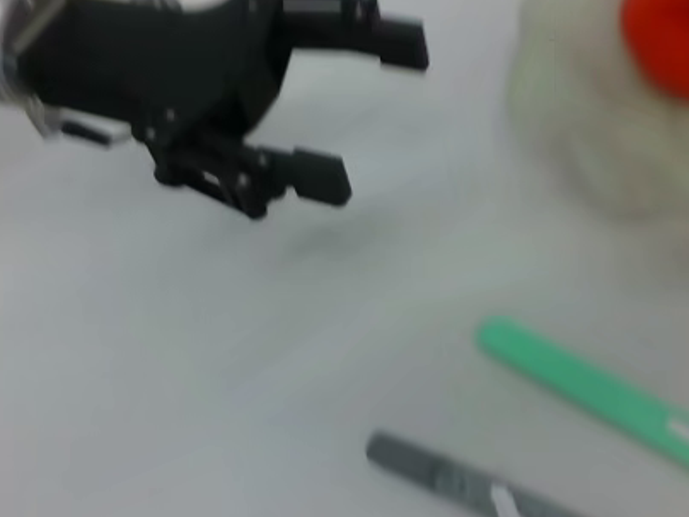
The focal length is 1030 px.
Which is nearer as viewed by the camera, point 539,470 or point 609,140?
point 539,470

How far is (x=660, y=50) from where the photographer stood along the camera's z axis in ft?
1.46

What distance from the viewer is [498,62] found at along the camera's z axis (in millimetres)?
550

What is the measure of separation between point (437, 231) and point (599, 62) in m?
0.11

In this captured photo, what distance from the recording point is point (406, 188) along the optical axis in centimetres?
50.9

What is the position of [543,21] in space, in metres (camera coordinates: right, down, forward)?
(0.091, -0.108, 0.479)

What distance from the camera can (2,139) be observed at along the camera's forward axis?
670mm

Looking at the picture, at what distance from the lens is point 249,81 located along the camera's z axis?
398 millimetres

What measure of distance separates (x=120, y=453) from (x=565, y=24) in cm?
28.2

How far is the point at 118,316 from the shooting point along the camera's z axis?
0.52 metres

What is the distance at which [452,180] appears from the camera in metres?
0.50

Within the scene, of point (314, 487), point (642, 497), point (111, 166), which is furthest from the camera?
point (111, 166)

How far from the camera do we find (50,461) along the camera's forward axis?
1.547 feet

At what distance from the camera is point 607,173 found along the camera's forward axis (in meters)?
0.47

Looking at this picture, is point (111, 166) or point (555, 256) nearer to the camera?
point (555, 256)

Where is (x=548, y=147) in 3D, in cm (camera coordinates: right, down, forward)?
(9.7, -5.3, 49.4)

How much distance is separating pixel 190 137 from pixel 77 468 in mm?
168

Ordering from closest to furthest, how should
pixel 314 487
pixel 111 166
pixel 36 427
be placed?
pixel 314 487
pixel 36 427
pixel 111 166

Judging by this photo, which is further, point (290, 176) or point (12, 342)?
point (12, 342)

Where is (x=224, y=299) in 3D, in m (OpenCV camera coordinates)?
(-0.059, 0.020, 0.502)

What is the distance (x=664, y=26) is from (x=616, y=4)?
4.7 centimetres

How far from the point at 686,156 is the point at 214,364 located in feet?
0.75

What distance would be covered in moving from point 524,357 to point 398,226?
0.11m
